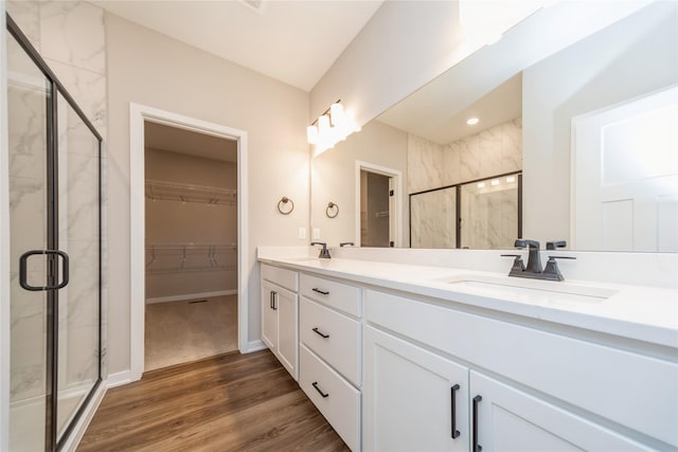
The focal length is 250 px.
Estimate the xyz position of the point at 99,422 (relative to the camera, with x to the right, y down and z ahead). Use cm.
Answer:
(-128, 105, 133)

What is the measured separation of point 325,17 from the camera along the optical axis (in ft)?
6.01

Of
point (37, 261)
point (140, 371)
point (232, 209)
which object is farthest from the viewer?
point (232, 209)

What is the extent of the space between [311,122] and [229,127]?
2.81 ft

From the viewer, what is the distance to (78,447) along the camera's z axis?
1.17 metres

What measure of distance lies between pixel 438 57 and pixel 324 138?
3.85 ft

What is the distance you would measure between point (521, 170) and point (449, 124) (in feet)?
1.49

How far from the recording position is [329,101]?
92.0 inches

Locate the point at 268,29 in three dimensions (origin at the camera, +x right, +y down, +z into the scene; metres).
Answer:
(-0.54, -1.51, 1.91)

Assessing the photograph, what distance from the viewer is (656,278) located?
0.74 meters

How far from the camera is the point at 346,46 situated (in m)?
2.10

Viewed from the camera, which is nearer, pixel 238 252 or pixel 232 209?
pixel 238 252

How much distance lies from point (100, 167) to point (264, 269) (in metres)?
1.33

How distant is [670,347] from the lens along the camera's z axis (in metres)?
0.39

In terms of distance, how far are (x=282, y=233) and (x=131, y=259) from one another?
114 cm

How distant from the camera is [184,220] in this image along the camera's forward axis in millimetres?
4328

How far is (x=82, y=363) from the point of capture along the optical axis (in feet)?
4.88

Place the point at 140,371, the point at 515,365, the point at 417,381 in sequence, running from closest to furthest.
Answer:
the point at 515,365
the point at 417,381
the point at 140,371

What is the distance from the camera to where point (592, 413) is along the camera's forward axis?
0.46 m

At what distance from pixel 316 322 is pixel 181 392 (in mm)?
1082

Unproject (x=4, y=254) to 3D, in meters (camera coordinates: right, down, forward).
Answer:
(-1.02, 0.09, 0.76)

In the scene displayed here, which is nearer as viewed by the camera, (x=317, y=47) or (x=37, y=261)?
(x=37, y=261)

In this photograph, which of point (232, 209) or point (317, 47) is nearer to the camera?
point (317, 47)
